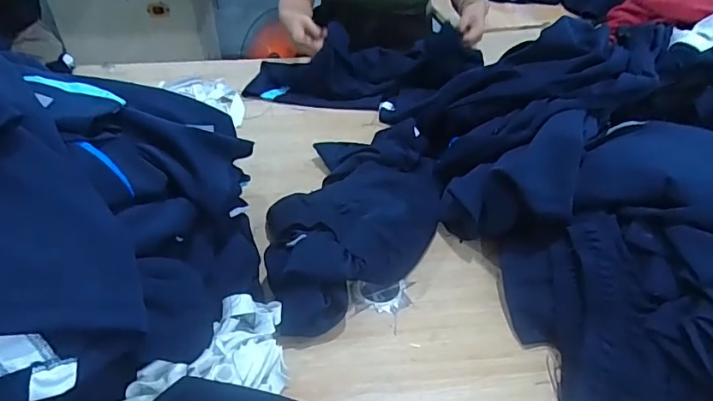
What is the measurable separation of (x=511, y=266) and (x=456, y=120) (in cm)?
25.6

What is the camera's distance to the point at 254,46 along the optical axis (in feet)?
6.43

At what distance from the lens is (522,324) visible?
1.949ft

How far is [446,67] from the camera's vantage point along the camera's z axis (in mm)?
1002

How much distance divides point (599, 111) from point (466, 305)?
32.4 centimetres

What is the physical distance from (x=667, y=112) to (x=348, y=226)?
0.52m

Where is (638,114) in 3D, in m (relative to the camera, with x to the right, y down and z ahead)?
(0.436, -0.133, 0.782)

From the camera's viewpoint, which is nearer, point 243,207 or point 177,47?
point 243,207

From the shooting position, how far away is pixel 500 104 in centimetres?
71.1

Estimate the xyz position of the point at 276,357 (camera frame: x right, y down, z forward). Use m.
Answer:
(-0.087, 0.171, 0.551)

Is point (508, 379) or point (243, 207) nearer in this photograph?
point (508, 379)

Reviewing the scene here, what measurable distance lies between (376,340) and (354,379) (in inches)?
2.26

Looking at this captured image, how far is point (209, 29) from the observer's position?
2201mm

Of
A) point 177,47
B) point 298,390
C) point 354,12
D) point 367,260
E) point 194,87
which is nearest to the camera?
point 298,390

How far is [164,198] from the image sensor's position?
1.826 feet

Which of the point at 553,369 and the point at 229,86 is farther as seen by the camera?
the point at 229,86

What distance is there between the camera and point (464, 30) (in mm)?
1009

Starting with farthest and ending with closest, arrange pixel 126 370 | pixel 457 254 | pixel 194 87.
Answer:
pixel 194 87, pixel 457 254, pixel 126 370

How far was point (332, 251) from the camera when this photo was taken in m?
0.61

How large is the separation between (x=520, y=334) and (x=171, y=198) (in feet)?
1.41

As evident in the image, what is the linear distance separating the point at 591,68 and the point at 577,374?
382mm

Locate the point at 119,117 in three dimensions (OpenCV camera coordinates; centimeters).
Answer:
(-25.8, -9.0, 55.1)

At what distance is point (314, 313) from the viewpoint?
577 millimetres
